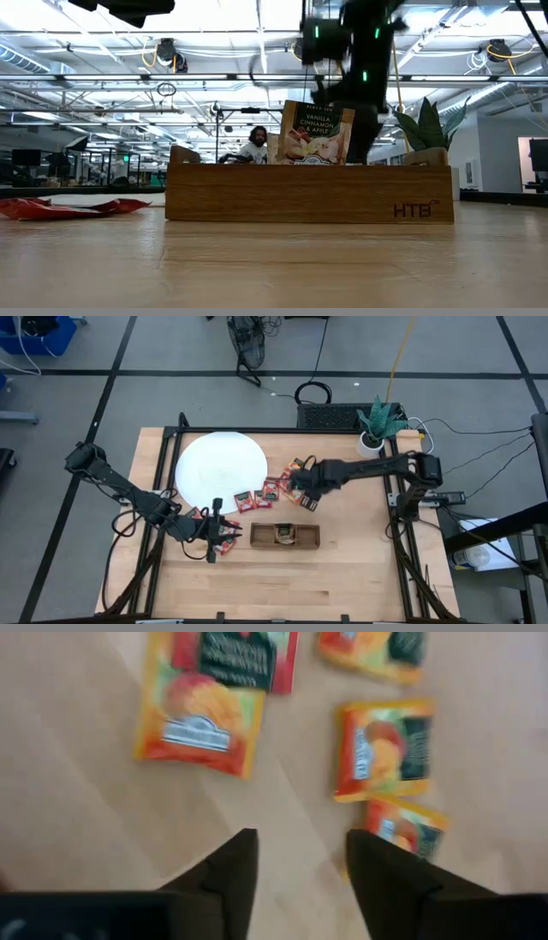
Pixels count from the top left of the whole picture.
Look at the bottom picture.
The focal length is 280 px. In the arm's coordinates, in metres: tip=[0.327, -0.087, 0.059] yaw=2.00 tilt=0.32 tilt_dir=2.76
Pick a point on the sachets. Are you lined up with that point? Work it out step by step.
Sachets: at (382, 747)
Going straight down, the gripper lands at: (268, 803)
Gap right in the image ≈ 0.075 m
Gap up in the image ≈ 0.035 m
Image right, in the arm's axes = (cos(yaw), sin(yaw)) = (cos(2.00), sin(2.00)) = (-0.416, 0.909)
Image up, in the arm's axes = (-sin(yaw), cos(yaw)) = (-0.909, -0.416)
Move = gap right * image right + gap up * image up = 0.075 * (-0.416, 0.909) + 0.035 * (-0.909, -0.416) = (-0.063, 0.054) m
Goal = tip + move = (0.327, -0.087) + (-0.063, 0.054) = (0.264, -0.033) m
Length of the move = sqrt((-0.063)^2 + 0.054^2) = 0.083 m
Lined up (within 0.02 m)? 0.083 >= 0.02, so no
